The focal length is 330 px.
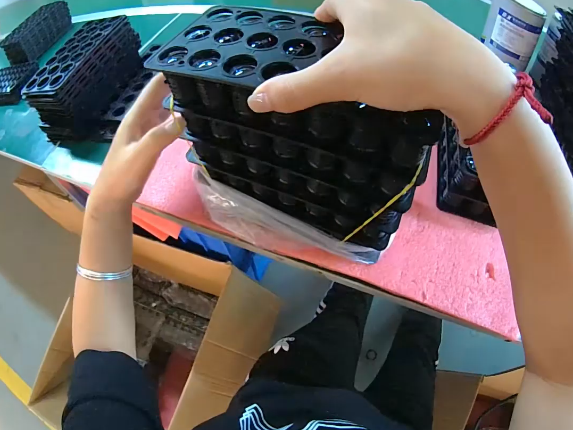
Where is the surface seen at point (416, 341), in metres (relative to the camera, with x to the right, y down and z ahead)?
(0.348, 0.320, 0.766)

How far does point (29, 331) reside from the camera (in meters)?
1.277

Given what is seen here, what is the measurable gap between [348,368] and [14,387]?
4.325ft

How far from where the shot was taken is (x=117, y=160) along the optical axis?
0.251 meters

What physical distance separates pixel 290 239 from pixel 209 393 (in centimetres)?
54.9

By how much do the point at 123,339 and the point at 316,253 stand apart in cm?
21.6

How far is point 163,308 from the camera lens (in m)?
0.923

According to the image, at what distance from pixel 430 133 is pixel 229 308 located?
0.674 m

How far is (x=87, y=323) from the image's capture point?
278mm

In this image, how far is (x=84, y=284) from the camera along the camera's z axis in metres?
0.285

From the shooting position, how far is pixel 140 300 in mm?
959

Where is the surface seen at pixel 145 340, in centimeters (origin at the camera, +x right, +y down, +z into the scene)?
(-43.4, 39.2, 90.6)

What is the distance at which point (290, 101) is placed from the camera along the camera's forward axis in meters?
0.160

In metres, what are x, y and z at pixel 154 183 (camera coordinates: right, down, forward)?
(-0.151, -0.037, 0.356)

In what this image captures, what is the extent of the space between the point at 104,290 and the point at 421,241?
1.077 feet

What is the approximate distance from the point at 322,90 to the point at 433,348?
2.630 feet

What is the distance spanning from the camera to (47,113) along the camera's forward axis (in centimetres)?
37.6

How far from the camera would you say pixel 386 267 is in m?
0.307
